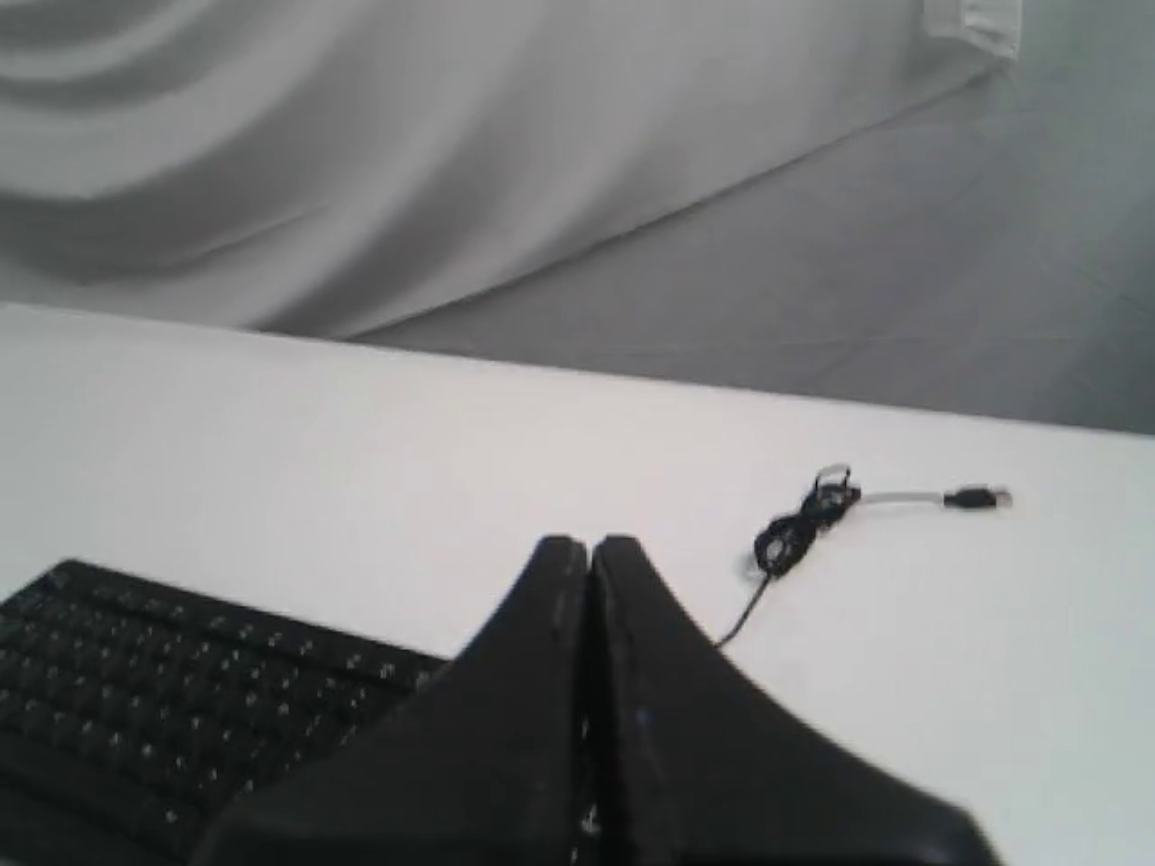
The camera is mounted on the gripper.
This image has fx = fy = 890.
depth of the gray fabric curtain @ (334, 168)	874 millimeters
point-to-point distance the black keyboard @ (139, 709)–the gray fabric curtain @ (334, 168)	596 millimeters
